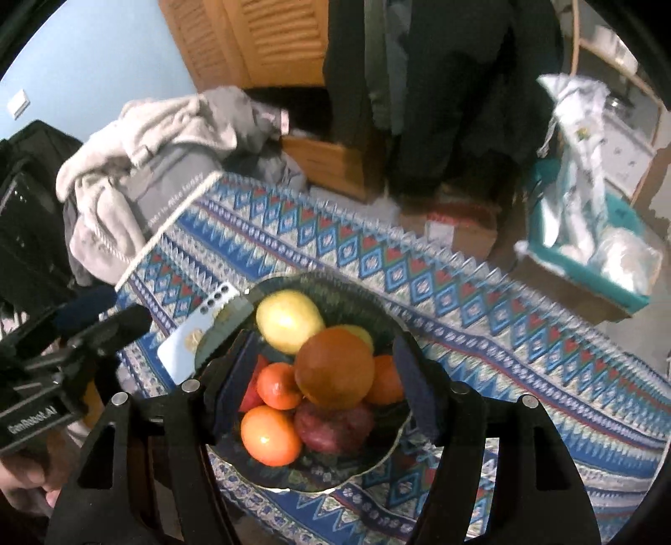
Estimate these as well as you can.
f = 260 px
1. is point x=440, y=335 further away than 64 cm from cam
No.
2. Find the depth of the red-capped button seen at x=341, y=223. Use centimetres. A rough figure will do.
Red-capped button not found.
